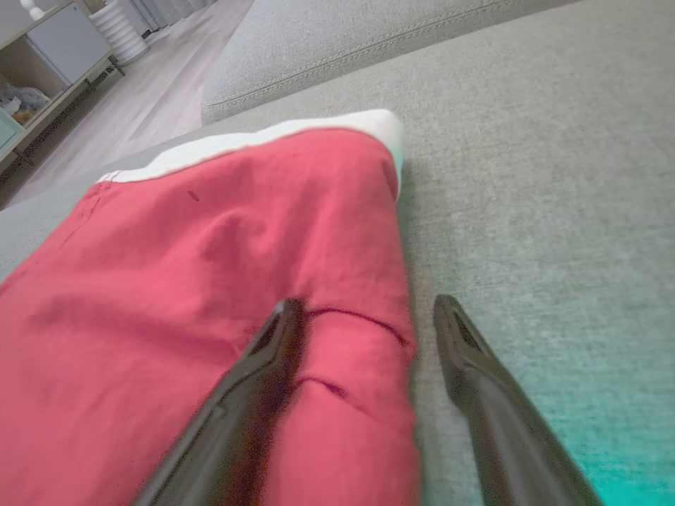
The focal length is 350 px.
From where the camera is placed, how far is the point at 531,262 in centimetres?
9.7

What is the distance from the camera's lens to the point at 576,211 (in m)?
0.102

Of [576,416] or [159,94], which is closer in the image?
[576,416]

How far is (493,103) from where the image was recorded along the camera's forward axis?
0.153m

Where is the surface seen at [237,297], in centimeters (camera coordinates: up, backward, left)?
(-1.3, -10.0, 2.8)

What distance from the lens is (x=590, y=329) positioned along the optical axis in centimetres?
8.0

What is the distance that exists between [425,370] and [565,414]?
0.111 feet

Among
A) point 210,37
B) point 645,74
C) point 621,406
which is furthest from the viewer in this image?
point 210,37

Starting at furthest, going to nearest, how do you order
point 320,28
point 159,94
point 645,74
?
point 159,94
point 320,28
point 645,74

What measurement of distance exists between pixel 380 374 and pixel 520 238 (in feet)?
0.207

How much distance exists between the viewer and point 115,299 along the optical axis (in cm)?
9.4

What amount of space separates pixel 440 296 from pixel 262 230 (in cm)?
5.5

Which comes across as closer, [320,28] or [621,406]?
[621,406]

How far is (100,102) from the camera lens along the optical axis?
2412 millimetres

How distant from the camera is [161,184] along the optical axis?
0.394ft

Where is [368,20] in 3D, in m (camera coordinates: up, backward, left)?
(0.259, -0.403, -0.035)

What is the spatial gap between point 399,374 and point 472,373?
17 millimetres

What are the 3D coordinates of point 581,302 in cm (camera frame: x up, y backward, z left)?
(-1.3, -8.5, -6.4)

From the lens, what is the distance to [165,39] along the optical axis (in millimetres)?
2943

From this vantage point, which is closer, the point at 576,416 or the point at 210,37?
the point at 576,416

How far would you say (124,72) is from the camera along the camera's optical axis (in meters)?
2.726

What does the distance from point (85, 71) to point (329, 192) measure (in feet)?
9.934

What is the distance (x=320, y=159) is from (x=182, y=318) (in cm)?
5.7
